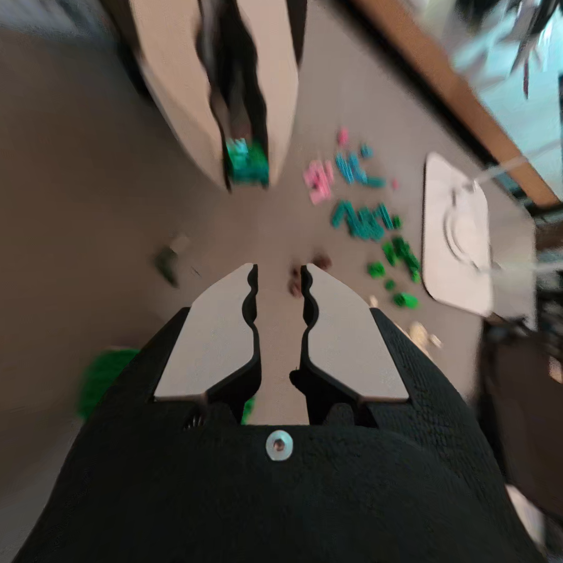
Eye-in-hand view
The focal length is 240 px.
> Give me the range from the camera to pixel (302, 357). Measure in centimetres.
7.9 centimetres
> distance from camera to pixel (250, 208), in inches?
8.8 inches
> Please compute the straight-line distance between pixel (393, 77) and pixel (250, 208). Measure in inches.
12.9 inches
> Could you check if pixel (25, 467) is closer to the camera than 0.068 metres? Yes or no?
No
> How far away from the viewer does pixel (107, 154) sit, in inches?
7.0 inches
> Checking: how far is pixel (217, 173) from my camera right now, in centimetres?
11.1 centimetres
